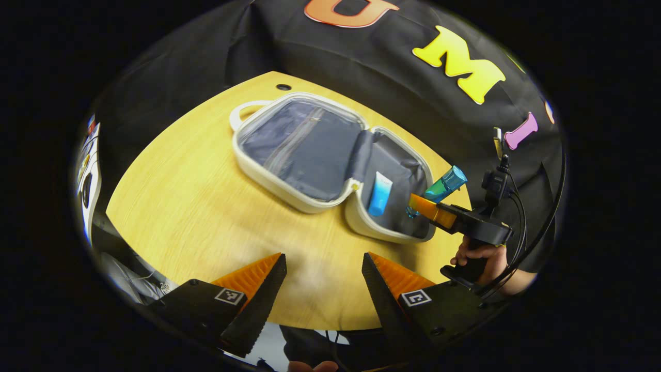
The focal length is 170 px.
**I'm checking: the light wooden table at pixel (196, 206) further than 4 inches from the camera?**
yes

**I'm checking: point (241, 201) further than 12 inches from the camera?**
no

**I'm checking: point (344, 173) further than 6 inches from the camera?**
yes

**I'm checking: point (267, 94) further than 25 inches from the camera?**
no

